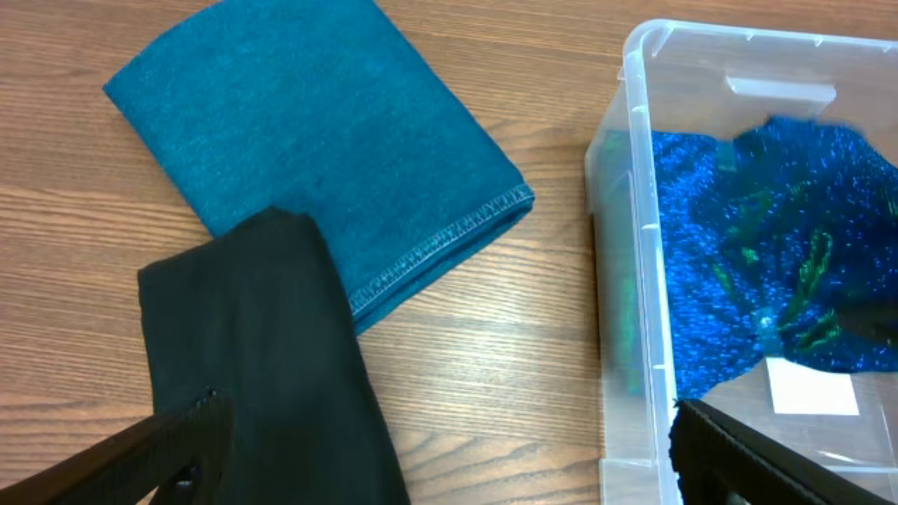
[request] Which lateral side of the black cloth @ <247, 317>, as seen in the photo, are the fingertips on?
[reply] right
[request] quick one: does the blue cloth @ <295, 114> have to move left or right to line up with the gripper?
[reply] right
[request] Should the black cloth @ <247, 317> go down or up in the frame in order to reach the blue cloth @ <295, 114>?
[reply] up
